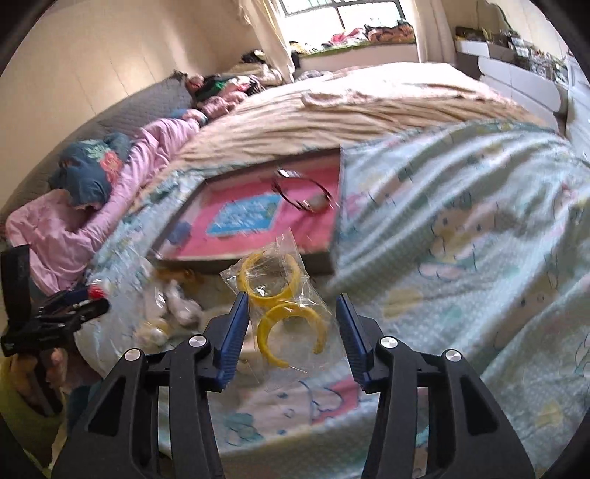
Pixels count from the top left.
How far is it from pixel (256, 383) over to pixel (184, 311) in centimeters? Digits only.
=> 11.8
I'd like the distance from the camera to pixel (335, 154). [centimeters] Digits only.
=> 35.1
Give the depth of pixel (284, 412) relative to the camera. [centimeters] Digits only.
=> 14.0
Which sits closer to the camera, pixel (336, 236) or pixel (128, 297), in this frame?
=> pixel (336, 236)
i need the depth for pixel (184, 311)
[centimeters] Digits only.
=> 22.7
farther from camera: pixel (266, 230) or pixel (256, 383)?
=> pixel (266, 230)
